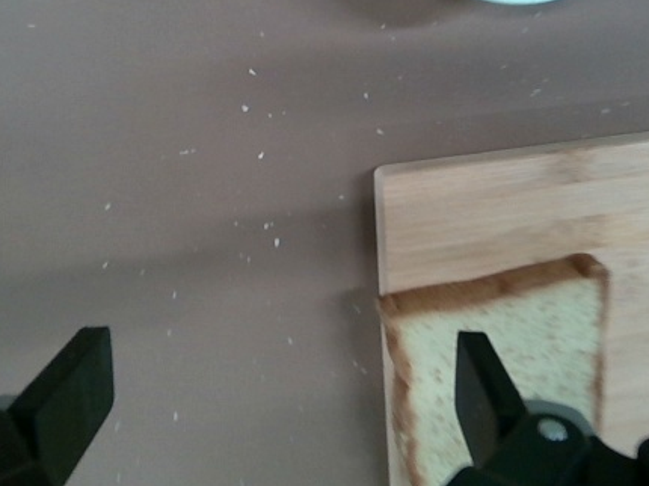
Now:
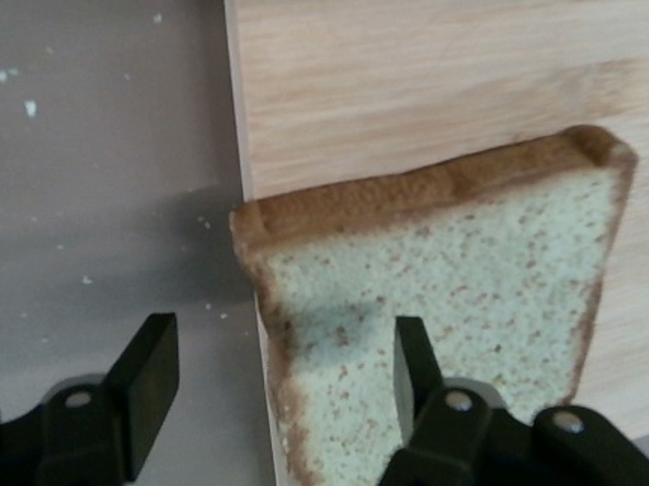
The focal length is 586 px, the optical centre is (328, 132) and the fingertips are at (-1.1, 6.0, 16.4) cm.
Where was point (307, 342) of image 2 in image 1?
[418, 377]
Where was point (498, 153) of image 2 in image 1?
[525, 269]
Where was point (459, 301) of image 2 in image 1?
[508, 358]
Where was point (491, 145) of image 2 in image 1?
[522, 265]
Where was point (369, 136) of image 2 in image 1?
[450, 258]
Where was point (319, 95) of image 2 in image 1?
[424, 236]
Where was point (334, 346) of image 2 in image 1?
[434, 382]
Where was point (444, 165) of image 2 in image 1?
[494, 275]
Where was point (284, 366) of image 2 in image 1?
[404, 392]
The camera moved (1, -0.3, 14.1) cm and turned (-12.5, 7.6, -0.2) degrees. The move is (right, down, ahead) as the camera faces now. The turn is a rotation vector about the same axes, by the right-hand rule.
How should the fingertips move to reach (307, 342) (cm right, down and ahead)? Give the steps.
In image 1: (418, 377)
Lens distortion: small
Without the rotation = (418, 377) rotated by (12.5, -7.6, 0.2) degrees = (336, 236)
Parallax in y = 236 - 342 = -106 px
Pixels from centre = 236 - 132 = 104 px
Depth = (focal length × move down - pixels from centre × move ahead) / parallax = (586 × (-0.3) - 104 × 14.1) / (-106) = (-175.8 - 1466.4) / (-106) = -1642.2 / (-106) = 15.5 cm
Right of the camera = (x - centre x) × depth / focal length = (307 - 328) × 15.5 / 586 = -0.6 cm
Down from the camera = (y - centre y) × depth / focal length = (342 - 132) × 15.5 / 586 = 5.6 cm
From the fingertips = (right, down, depth) - fingertips = (-0.6, 5.6, 15.5) - (-1.1, 6.0, 16.4) = (0.5, -0.4, -0.9) cm
Between the fingers? yes
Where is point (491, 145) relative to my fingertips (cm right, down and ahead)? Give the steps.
In image 1: (522, 265)
Lens distortion: small
Without the rotation = (522, 265) rotated by (12.5, -7.6, 0.2) degrees = (435, 133)
Parallax in x = 435 - 491 = -56 px
Pixels from centre = 435 - 328 = 107 px
Depth = (focal length × move right - pixels from centre × move ahead) / parallax = (586 × 1 - 107 × 14.1) / (-56) = (586 - 1508.7) / (-56) = -922.7 / (-56) = 16.5 cm
Right of the camera = (x - centre x) × depth / focal length = (491 - 328) × 16.5 / 586 = 4.6 cm
Down from the camera = (y - centre y) × depth / focal length = (145 - 132) × 16.5 / 586 = 0.4 cm
From the fingertips = (right, down, depth) - fingertips = (4.6, 0.4, 16.5) - (-1.1, 6.0, 16.4) = (5.7, -5.6, 0.1) cm
Between the fingers? no
